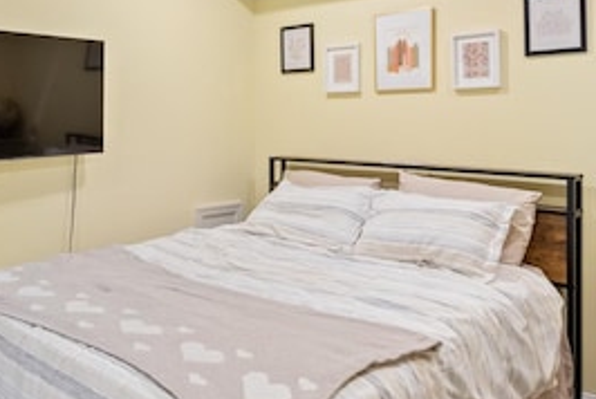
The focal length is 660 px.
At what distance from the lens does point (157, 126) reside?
387 cm

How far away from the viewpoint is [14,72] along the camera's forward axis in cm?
298

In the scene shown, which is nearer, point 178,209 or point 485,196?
point 485,196

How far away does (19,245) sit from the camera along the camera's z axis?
123 inches

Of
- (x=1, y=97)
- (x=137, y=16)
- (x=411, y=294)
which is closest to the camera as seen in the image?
(x=411, y=294)

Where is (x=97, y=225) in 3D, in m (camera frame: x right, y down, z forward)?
(-1.13, 0.14, 3.54)

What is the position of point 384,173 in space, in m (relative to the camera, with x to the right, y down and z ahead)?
(0.45, -0.14, 3.93)

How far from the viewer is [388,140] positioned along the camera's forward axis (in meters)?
3.90

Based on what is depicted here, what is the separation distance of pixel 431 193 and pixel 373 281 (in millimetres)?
913

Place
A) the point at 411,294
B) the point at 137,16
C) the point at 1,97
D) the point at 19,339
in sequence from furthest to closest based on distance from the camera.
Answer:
the point at 137,16
the point at 1,97
the point at 411,294
the point at 19,339

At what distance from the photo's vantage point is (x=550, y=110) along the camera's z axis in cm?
342

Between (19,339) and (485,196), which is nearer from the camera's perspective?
(19,339)

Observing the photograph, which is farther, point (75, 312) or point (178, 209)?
point (178, 209)

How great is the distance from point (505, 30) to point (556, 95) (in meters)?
0.41

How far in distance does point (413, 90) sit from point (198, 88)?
128 centimetres

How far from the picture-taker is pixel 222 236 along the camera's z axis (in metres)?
3.42

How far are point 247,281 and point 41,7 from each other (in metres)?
1.78

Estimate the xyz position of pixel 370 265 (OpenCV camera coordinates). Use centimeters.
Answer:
(29, 29, 297)

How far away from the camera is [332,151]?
411 centimetres

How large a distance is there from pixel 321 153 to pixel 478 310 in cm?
196

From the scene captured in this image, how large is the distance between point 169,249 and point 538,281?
1.59 metres

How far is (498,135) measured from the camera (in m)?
3.56

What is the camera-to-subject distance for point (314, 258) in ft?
10.1
